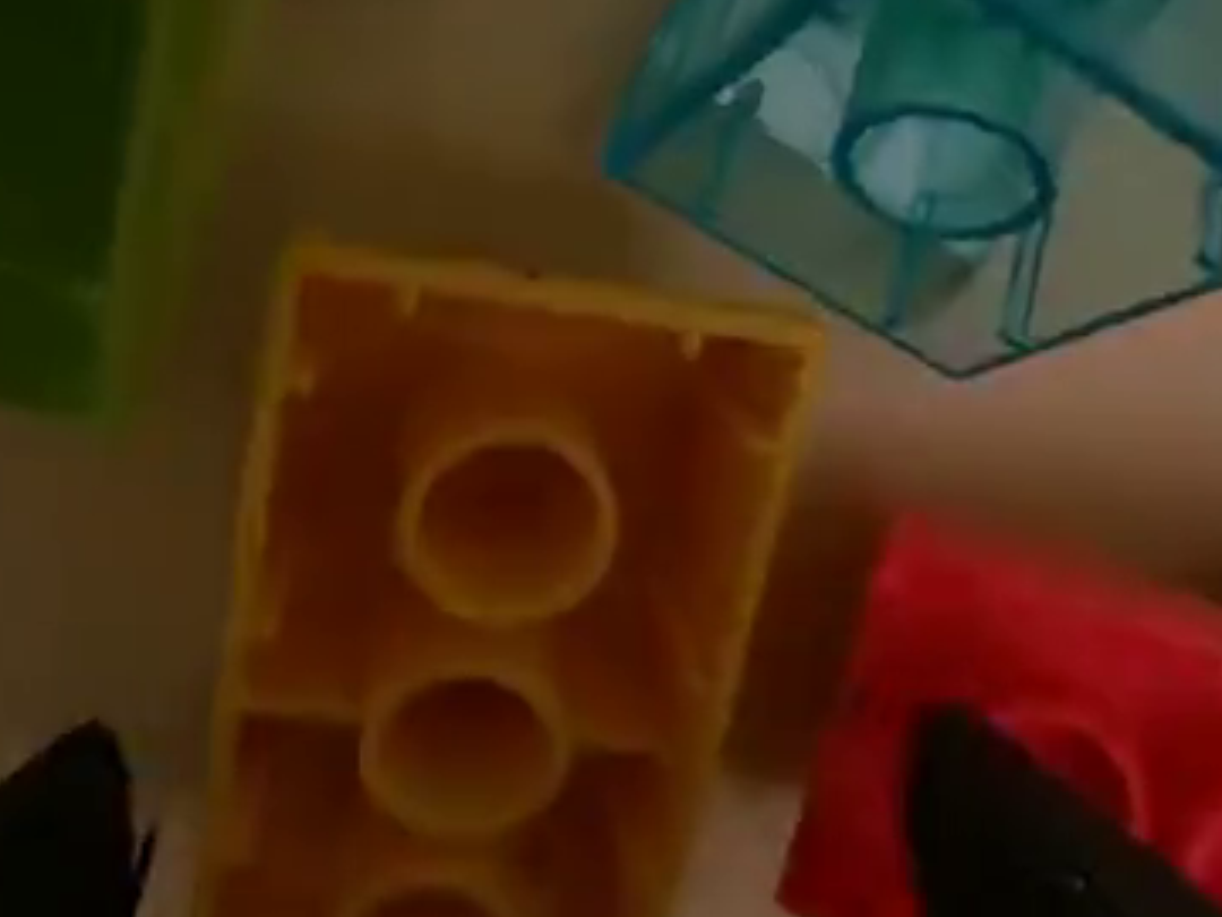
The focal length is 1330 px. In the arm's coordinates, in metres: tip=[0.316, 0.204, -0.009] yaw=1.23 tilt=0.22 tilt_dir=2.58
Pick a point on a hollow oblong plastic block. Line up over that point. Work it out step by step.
Hollow oblong plastic block: at (463, 752)
Spot straight below the gripper: (528, 789)
Gap right in the picture ≈ -0.004 m
Gap up in the picture ≈ 0.009 m
Picture right, in the arm's axes = (cos(yaw), sin(yaw)) = (cos(1.23), sin(1.23)) = (0.334, 0.942)
Picture up, in the arm's axes = (-sin(yaw), cos(yaw)) = (-0.942, 0.334)
Move = gap right × picture right + gap up × picture up = -0.004 × (0.334, 0.942) + 0.009 × (-0.942, 0.334) = (-0.010, -0.001) m
Target = tip + move = (0.316, 0.204) + (-0.010, -0.001) = (0.306, 0.203) m
Length of the move = √((-0.010)² + (-0.001)²) = 0.010 m
Lined up before the move (within 0.02 m)? 0.010 < 0.02, so yes
